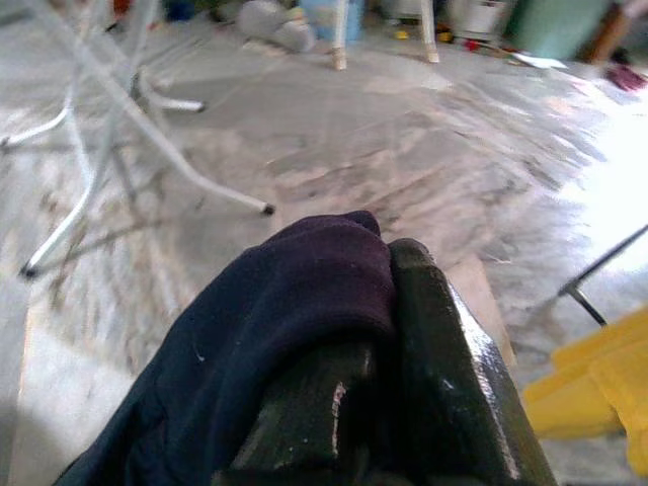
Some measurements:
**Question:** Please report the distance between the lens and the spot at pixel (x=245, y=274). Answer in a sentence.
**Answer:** The depth of the spot at pixel (x=245, y=274) is 8.3 centimeters.

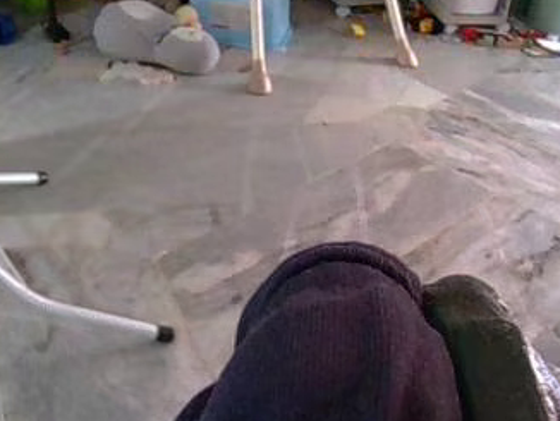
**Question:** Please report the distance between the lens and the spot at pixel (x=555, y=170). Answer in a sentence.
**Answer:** The depth of the spot at pixel (x=555, y=170) is 167.6 centimeters.

